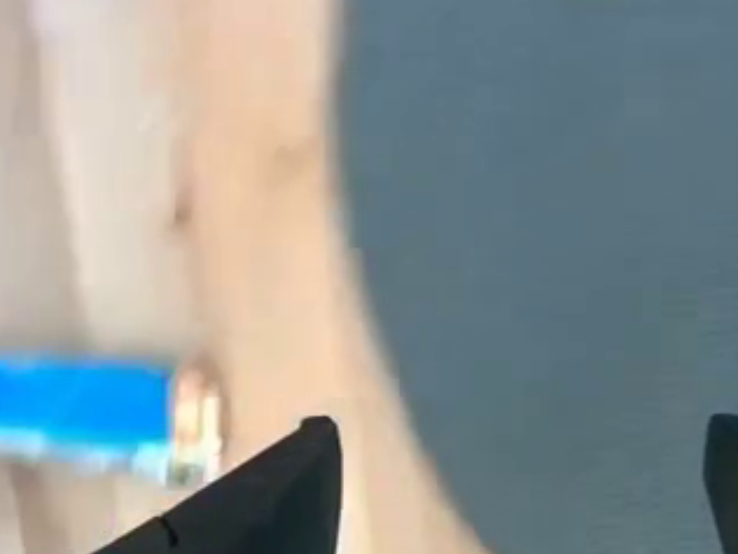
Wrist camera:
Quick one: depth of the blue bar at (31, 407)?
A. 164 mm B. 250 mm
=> B.
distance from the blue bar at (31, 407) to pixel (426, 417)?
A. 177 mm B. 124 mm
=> B.
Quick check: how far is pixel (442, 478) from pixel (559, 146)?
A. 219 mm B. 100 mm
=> B.
